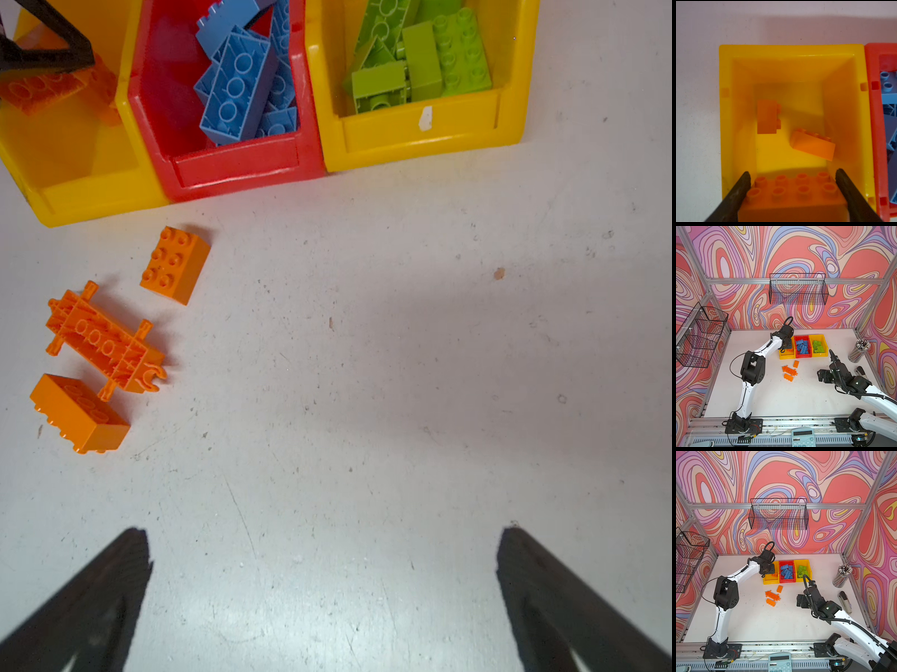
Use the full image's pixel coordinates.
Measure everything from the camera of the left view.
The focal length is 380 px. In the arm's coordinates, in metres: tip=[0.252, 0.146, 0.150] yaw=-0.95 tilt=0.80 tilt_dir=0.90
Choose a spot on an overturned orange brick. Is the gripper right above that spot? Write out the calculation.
Overturned orange brick: at (78, 413)
Where the gripper would land: (379, 495)
Offset right in the picture ~ -0.195 m
Offset up in the picture ~ 0.049 m
Picture right, in the arm's axes = (cos(yaw), sin(yaw)) = (cos(-0.95), sin(-0.95)) = (0.582, -0.813)
Picture up, in the arm's axes = (-sin(yaw), cos(yaw)) = (0.813, 0.582)
Move = offset right * picture right + offset up * picture up = -0.195 * (0.582, -0.813) + 0.049 * (0.813, 0.582) = (-0.074, 0.187) m
Target = tip + move = (0.252, 0.146) + (-0.074, 0.187) = (0.178, 0.333) m
Distance to move = sqrt((-0.074)**2 + 0.187**2) = 0.201 m
Lined up (within 0.02 m)? 0.201 >= 0.02, so no
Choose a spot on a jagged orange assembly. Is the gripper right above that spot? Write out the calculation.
Jagged orange assembly: at (105, 340)
Where the gripper would land: (379, 495)
Offset right in the picture ~ -0.188 m
Offset up in the picture ~ 0.098 m
Picture right, in the arm's axes = (cos(yaw), sin(yaw)) = (cos(-0.95), sin(-0.95)) = (0.582, -0.813)
Picture up, in the arm's axes = (-sin(yaw), cos(yaw)) = (0.813, 0.582)
Move = offset right * picture right + offset up * picture up = -0.188 * (0.582, -0.813) + 0.098 * (0.813, 0.582) = (-0.030, 0.210) m
Target = tip + move = (0.252, 0.146) + (-0.030, 0.210) = (0.222, 0.356) m
Distance to move = sqrt((-0.030)**2 + 0.210**2) = 0.212 m
Lined up (within 0.02 m)? 0.212 >= 0.02, so no
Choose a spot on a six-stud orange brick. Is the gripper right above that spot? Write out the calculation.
Six-stud orange brick: at (175, 265)
Where the gripper would land: (379, 495)
Offset right in the picture ~ -0.137 m
Offset up in the picture ~ 0.147 m
Picture right, in the arm's axes = (cos(yaw), sin(yaw)) = (cos(-0.95), sin(-0.95)) = (0.582, -0.813)
Picture up, in the arm's axes = (-sin(yaw), cos(yaw)) = (0.813, 0.582)
Move = offset right * picture right + offset up * picture up = -0.137 * (0.582, -0.813) + 0.147 * (0.813, 0.582) = (0.040, 0.197) m
Target = tip + move = (0.252, 0.146) + (0.040, 0.197) = (0.292, 0.343) m
Distance to move = sqrt(0.040**2 + 0.197**2) = 0.201 m
Lined up (within 0.02 m)? 0.201 >= 0.02, so no
